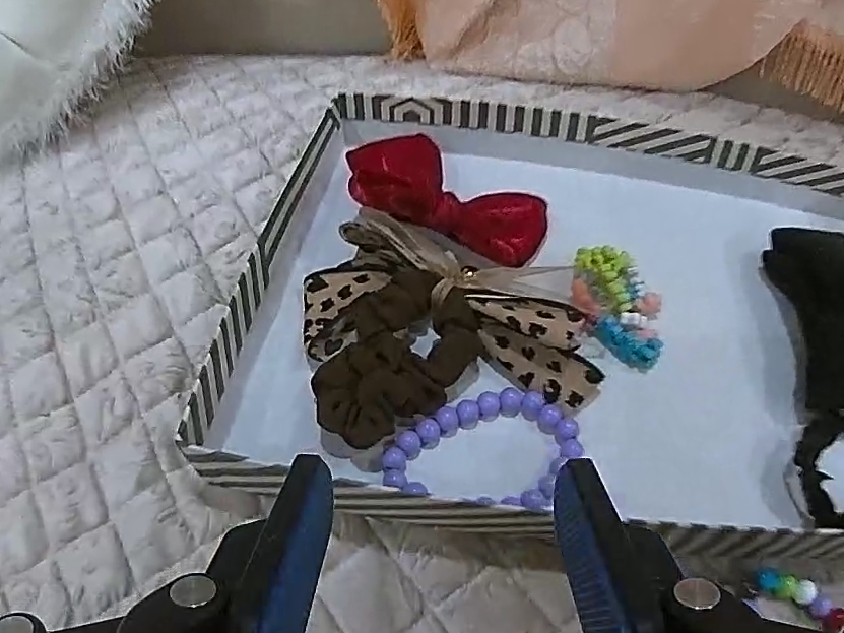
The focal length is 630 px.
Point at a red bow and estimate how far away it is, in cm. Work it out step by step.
Position in the image: (394, 174)
Edge pixels: (349, 151), (544, 236)
Apparent span = √((544 − 349)² + (236 − 151)²) = 213 px
Real span ≈ 10.9 cm
Distance = focal length × real span ÷ apparent span = 630 × 10.9 ÷ 213 = 32.2 cm
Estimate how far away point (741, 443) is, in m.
0.24
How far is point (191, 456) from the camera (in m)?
0.21
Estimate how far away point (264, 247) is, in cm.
26.8
